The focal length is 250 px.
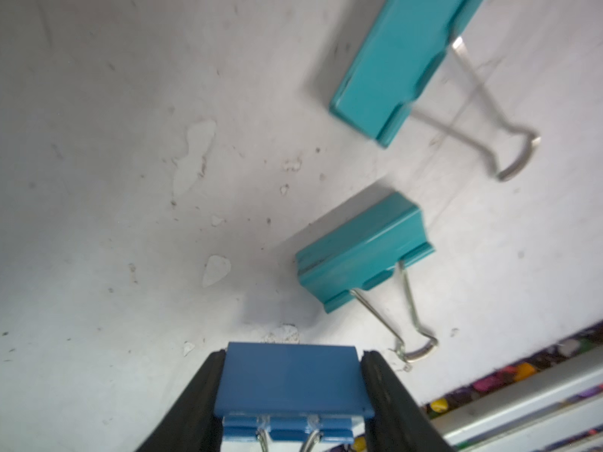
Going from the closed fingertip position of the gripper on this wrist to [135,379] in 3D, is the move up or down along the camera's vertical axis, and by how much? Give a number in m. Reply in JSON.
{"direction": "down", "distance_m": 0.028}

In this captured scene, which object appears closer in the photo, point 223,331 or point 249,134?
point 249,134

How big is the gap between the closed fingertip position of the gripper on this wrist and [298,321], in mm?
29

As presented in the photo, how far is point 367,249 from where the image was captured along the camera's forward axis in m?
0.095

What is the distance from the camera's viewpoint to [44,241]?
0.367 ft

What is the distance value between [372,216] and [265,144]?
50 mm

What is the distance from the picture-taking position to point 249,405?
73 millimetres

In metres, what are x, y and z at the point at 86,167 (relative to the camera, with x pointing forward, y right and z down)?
(0.102, -0.088, -0.022)

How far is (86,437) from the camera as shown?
0.150 metres

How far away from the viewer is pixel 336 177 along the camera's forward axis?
103 mm

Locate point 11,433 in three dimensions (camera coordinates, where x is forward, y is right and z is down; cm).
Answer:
(14.9, -17.2, 11.5)

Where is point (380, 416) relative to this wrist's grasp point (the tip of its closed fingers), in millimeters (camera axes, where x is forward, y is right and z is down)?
(-22, 24, 2)

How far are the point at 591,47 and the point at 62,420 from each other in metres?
0.297

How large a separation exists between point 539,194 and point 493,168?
0.023 metres

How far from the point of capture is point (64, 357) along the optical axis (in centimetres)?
13.2

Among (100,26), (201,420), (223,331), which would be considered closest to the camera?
(201,420)

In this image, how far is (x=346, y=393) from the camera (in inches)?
3.14

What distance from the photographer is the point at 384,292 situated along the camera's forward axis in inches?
4.65

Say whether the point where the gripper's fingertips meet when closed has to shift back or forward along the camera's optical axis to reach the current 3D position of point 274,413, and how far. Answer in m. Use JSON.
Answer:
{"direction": "back", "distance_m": 0.023}

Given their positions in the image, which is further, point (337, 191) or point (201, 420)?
point (337, 191)

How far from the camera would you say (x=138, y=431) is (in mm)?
148

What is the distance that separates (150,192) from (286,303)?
7.5cm

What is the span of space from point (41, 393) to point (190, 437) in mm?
148

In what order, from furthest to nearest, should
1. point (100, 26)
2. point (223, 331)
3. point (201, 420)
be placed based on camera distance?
point (223, 331) > point (100, 26) > point (201, 420)

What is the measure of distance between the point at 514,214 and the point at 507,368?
4.06 inches

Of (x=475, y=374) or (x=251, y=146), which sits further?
(x=475, y=374)

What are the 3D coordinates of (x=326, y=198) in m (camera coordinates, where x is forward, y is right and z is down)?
(0.106, 0.010, -0.011)
